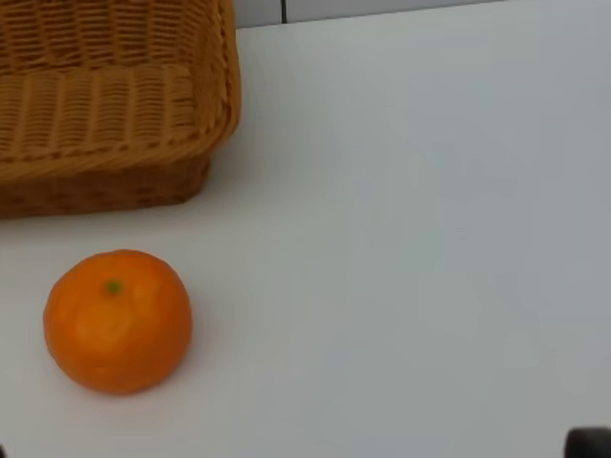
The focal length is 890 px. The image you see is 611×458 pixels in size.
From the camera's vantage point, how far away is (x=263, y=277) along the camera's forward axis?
0.509 meters

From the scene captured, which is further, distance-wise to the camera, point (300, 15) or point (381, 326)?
point (300, 15)

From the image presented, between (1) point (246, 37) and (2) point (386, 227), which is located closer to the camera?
(2) point (386, 227)

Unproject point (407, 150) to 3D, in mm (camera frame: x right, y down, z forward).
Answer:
(65, -51, 584)

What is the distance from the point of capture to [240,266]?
51.6 centimetres

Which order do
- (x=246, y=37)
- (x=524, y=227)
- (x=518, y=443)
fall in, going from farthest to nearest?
1. (x=246, y=37)
2. (x=524, y=227)
3. (x=518, y=443)

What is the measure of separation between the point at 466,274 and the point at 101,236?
8.57 inches

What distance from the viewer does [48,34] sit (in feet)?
2.078

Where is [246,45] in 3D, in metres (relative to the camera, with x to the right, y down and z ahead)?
(-0.045, -0.140, 0.682)

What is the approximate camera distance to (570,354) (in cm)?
46.2

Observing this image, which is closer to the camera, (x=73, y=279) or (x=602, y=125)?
(x=73, y=279)

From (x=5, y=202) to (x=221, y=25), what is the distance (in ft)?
0.568

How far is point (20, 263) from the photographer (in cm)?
52.5

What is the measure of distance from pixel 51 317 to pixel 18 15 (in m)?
0.285

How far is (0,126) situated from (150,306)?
0.245m

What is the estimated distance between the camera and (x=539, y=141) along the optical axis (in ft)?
1.917

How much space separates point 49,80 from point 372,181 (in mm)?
252

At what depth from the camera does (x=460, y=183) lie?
0.559 m

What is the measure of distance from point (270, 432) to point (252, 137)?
234 millimetres

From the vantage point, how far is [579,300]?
48.8 cm

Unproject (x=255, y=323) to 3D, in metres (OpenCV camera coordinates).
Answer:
(-0.027, 0.052, 0.485)

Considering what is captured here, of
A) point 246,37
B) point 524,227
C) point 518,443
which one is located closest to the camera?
point 518,443

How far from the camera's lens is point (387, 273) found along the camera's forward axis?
508mm
